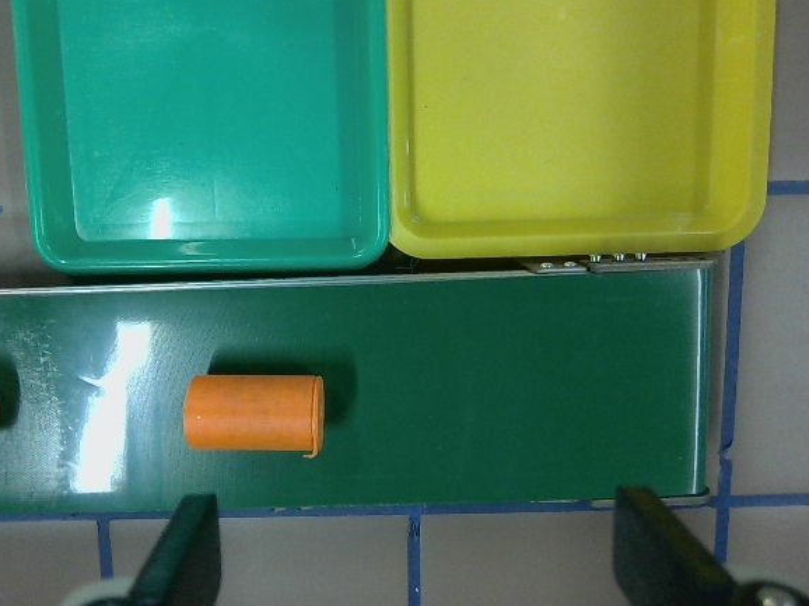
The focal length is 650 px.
**Question:** Can you estimate how wide the orange cylinder near 231,410 actually is? (Unit: millimeters) Roughly is fine. Just the number.
**Answer:** 46

**Question:** I'd like the distance from the camera to the orange cylinder near 231,410. (Unit: millimeters) Roughly is fine. Just the number.
**Answer:** 401

**Question:** How long is the orange cylinder near 231,410? (Unit: millimeters) Roughly is fine. Just the number.
**Answer:** 86

